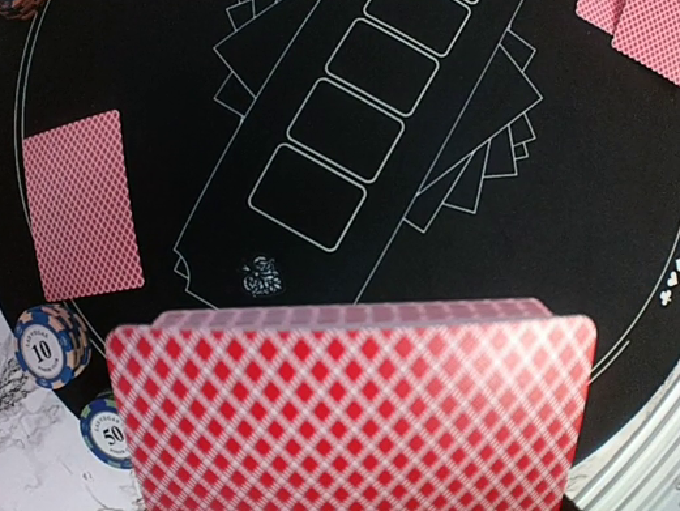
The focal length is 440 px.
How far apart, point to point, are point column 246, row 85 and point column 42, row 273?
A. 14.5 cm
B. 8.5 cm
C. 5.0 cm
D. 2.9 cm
A

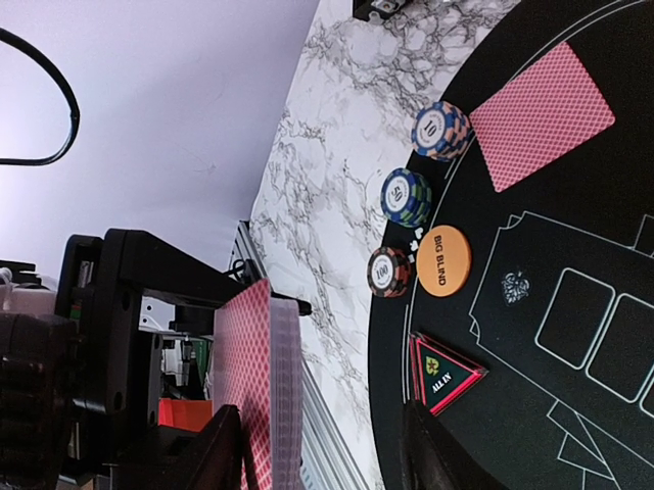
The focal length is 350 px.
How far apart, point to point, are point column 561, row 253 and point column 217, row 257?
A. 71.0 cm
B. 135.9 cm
A

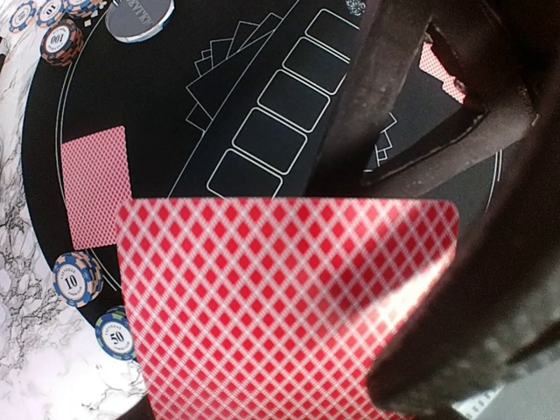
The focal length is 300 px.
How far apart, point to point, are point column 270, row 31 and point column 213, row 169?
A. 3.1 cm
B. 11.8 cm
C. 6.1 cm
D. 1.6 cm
B

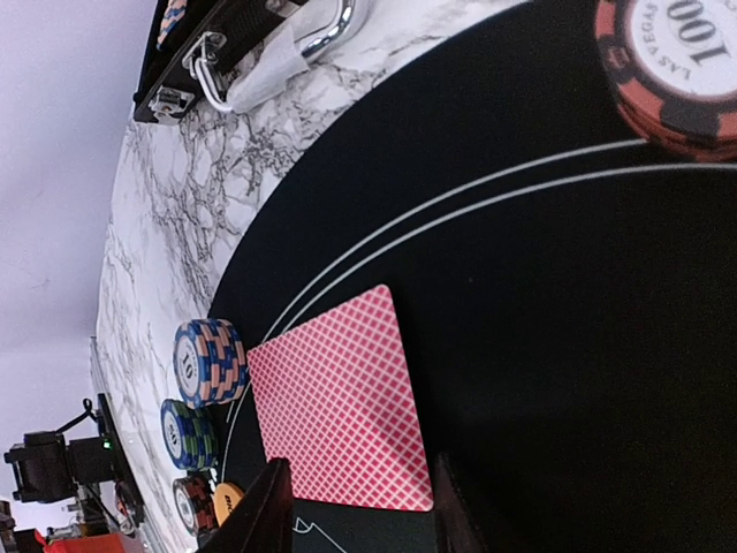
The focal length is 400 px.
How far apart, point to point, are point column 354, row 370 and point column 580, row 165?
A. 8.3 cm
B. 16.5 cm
A

